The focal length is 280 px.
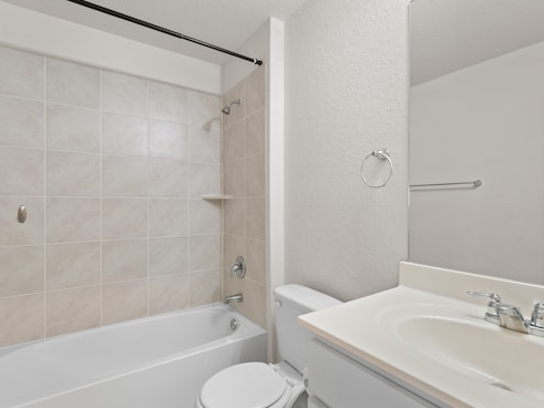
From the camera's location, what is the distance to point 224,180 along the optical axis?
2.34 meters

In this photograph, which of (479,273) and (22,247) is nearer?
(479,273)

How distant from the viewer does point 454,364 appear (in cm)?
74

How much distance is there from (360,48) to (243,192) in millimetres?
1175

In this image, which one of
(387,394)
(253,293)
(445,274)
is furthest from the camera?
(253,293)

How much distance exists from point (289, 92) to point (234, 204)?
3.03 ft

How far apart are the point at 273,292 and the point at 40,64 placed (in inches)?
77.2

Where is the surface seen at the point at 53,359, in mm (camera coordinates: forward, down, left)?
(1692, 921, 1286)

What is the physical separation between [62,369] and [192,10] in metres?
2.25

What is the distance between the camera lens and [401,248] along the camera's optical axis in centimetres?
110

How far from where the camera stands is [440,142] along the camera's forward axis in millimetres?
995

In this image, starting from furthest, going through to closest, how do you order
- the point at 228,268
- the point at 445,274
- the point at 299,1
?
the point at 228,268 → the point at 299,1 → the point at 445,274

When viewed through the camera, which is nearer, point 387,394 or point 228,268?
point 387,394

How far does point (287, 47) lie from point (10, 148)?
1.72 meters

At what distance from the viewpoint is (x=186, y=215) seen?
222 centimetres

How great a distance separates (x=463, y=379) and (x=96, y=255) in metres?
2.07

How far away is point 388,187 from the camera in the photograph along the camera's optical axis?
45.2 inches

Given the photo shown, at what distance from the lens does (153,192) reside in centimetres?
209

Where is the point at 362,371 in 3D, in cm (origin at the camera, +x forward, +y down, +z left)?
(64, 39, -21)

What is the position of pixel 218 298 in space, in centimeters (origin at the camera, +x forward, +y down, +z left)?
(235, 79, 44)

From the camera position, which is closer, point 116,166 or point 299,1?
point 299,1

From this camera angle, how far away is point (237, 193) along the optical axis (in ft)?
7.00

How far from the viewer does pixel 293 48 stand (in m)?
1.67
